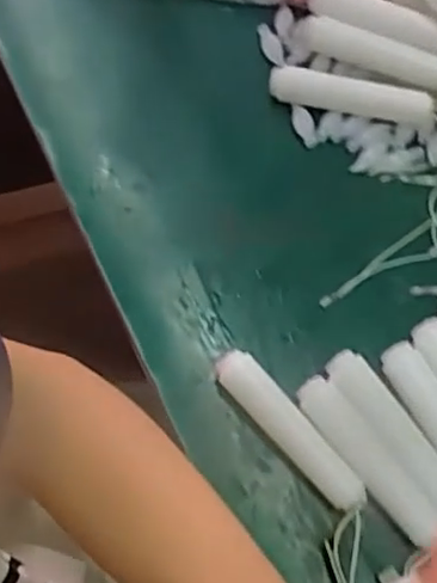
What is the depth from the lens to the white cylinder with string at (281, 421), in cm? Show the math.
Edge pixels: (222, 356), (360, 507)
True span across the view ≈ 9.7 cm
Apparent span = sqrt((360 - 222)^2 + (507 - 356)^2) = 205 px
Focal length ≈ 720 px
Distance from the camera = focal length * true span / apparent span = 720 * 9.7 / 205 = 34.1 cm
